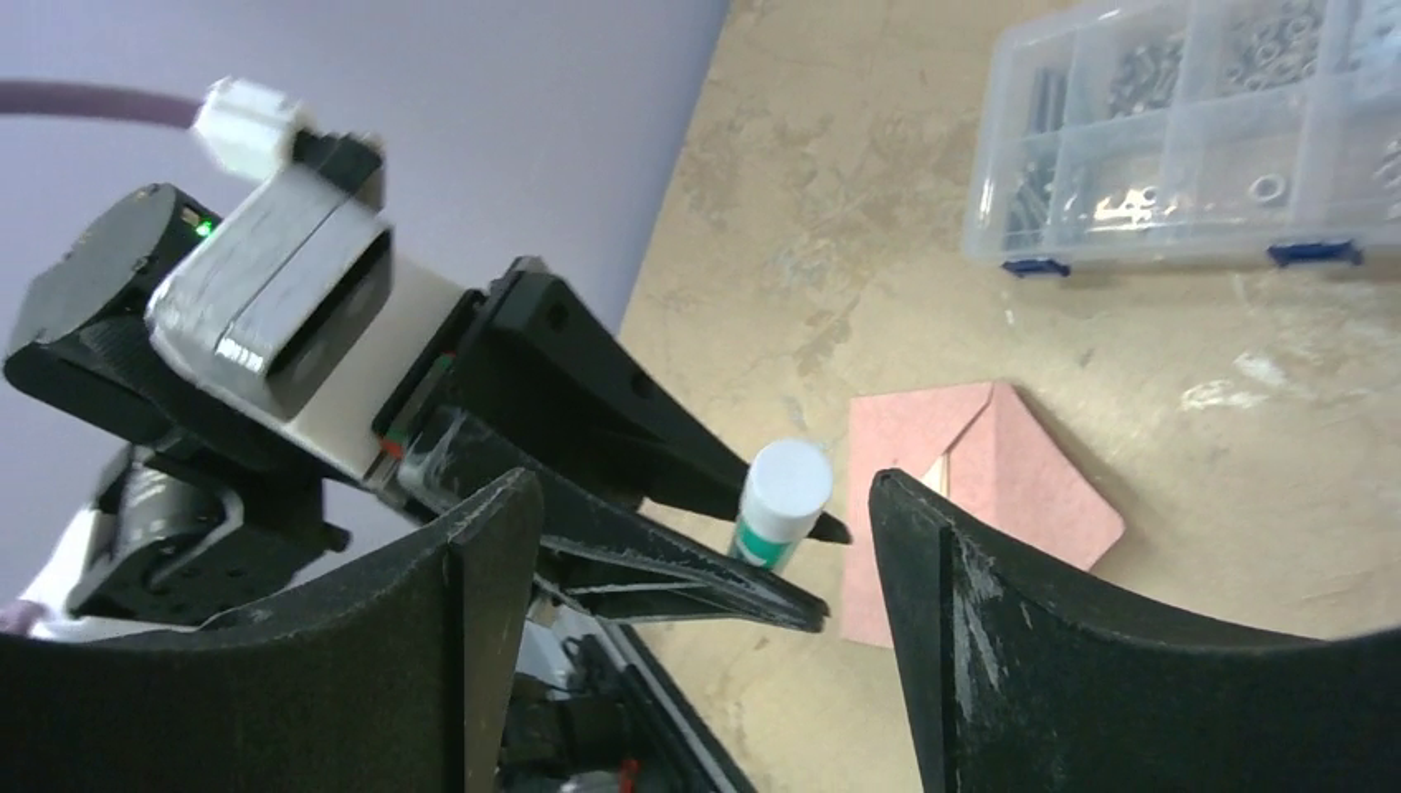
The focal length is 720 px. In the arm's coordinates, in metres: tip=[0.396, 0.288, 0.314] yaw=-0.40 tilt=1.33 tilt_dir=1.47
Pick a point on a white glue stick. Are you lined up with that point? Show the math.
White glue stick: at (785, 494)
Spot straight below the gripper: (1206, 614)
Gap right in the image ≈ 0.000 m
Gap up in the image ≈ 0.012 m
Image right, in the arm's axes = (cos(yaw), sin(yaw)) = (cos(-0.40), sin(-0.40)) = (0.921, -0.389)
Image up, in the arm's axes = (-sin(yaw), cos(yaw)) = (0.389, 0.921)
Move = gap right · image right + gap up · image up = 0.000 · (0.921, -0.389) + 0.012 · (0.389, 0.921) = (0.005, 0.011) m
Target = tip + move = (0.396, 0.288) + (0.005, 0.011) = (0.401, 0.299) m
Distance to move = √(0.005² + 0.011²) = 0.012 m
Lined up (within 0.02 m)? 0.012 < 0.02, so yes
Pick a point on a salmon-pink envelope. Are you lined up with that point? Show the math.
Salmon-pink envelope: at (955, 433)
Spot straight below the gripper: (1206, 614)
Gap right in the image ≈ -0.108 m
Gap up in the image ≈ 0.114 m
Image right, in the arm's axes = (cos(yaw), sin(yaw)) = (cos(-0.40), sin(-0.40)) = (0.921, -0.389)
Image up, in the arm's axes = (-sin(yaw), cos(yaw)) = (0.389, 0.921)
Move = gap right · image right + gap up · image up = -0.108 · (0.921, -0.389) + 0.114 · (0.389, 0.921) = (-0.055, 0.147) m
Target = tip + move = (0.396, 0.288) + (-0.055, 0.147) = (0.341, 0.435) m
Distance to move = √((-0.055)² + 0.147²) = 0.157 m
Lined up (within 0.02 m)? 0.157 ≥ 0.02, so no
